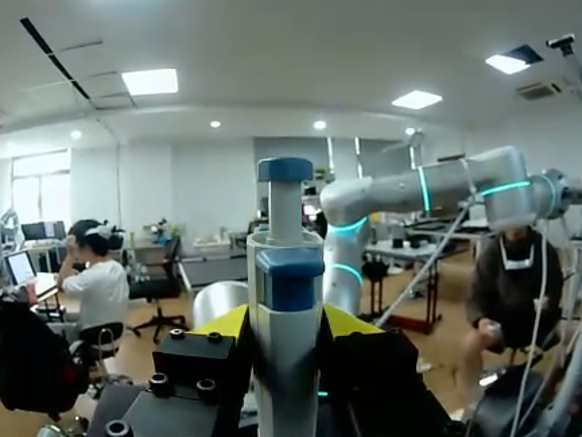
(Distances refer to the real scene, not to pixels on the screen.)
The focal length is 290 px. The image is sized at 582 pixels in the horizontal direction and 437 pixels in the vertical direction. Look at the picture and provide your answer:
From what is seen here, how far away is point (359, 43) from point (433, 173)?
234.2 centimetres

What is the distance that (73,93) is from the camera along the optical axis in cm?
233.6

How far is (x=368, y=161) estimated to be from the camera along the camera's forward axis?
621.5 cm

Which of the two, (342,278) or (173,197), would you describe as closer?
(342,278)

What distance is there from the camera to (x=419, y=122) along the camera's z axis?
4977 millimetres

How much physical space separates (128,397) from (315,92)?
12.469 feet

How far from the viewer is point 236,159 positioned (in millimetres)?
5284

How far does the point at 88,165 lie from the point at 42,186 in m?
1.171

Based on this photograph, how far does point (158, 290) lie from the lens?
7.681ft

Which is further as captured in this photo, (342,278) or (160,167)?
(160,167)

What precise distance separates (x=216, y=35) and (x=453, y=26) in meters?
2.101

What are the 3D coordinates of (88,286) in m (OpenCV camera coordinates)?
(-1.162, 0.415, 1.319)

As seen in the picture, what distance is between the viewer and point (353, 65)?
9.140ft

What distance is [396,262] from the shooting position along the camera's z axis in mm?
4597

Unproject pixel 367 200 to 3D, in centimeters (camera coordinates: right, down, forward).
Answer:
(17.0, -3.9, 62.3)

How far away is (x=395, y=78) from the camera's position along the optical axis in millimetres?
3141

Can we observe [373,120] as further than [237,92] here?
Yes

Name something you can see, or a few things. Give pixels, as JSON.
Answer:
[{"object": "white-and-blue plastic pipette", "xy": [283, 376]}]
